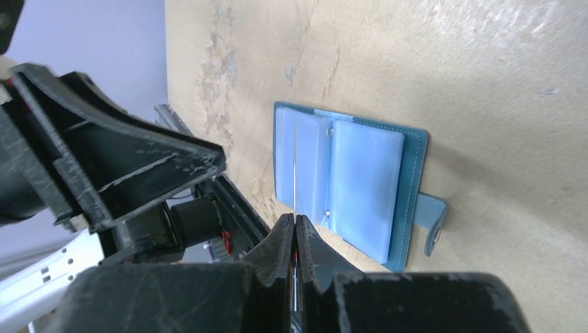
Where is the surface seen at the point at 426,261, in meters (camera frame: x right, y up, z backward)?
(0.084, -0.060, -0.199)

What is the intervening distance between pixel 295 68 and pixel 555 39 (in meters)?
0.18

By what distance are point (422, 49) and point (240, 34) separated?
0.699 feet

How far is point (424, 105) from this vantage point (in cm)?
17.8

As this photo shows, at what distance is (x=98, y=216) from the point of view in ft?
0.59

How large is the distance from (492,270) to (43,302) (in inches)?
17.35

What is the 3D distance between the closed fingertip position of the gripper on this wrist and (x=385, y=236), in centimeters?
8.8

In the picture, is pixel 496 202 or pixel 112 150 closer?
pixel 496 202

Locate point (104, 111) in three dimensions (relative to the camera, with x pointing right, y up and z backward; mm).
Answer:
(-128, 39, -196)

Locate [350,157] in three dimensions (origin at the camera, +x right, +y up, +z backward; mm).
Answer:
(38, 10, -224)

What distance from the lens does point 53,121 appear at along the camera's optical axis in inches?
6.72

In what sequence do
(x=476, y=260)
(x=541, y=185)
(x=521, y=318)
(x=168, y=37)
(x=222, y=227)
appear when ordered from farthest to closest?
(x=168, y=37), (x=222, y=227), (x=476, y=260), (x=541, y=185), (x=521, y=318)

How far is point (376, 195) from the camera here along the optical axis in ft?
0.69

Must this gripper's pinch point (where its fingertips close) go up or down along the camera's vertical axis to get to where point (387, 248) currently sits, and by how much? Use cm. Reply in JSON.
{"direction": "down", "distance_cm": 2.8}

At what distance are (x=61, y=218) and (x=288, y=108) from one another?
0.598 ft

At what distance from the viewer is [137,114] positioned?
0.58m

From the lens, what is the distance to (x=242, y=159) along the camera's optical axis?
37.4cm

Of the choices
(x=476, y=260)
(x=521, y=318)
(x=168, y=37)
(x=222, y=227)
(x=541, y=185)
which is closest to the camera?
(x=521, y=318)

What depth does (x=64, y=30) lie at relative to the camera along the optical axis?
1.458ft

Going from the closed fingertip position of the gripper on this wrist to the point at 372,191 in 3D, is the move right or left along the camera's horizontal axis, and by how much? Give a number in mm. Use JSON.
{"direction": "right", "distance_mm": 53}

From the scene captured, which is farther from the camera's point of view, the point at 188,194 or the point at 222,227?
the point at 188,194

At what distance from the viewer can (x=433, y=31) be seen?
0.542ft

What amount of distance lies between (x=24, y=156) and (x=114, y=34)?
0.41 meters

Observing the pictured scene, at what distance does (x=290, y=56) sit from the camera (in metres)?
0.26

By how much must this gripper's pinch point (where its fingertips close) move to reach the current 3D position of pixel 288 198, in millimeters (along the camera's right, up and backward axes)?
(-10, -1, -148)

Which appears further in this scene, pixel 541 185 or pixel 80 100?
pixel 80 100

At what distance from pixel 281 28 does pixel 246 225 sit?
242mm
